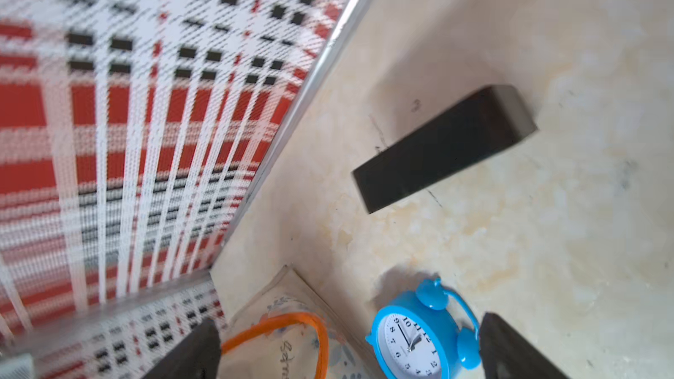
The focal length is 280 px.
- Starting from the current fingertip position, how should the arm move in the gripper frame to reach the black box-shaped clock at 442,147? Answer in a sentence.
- That's 2.7 inches right, 0.5 inches up and 5.2 inches forward.
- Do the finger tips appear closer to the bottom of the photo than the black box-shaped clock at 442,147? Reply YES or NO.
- YES.
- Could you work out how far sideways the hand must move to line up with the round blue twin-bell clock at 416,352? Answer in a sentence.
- My estimate is 3.2 inches right.
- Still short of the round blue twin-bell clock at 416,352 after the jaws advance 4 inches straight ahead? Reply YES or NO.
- YES.
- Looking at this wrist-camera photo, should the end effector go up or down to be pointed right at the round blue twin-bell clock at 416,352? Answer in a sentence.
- Move down in the image.
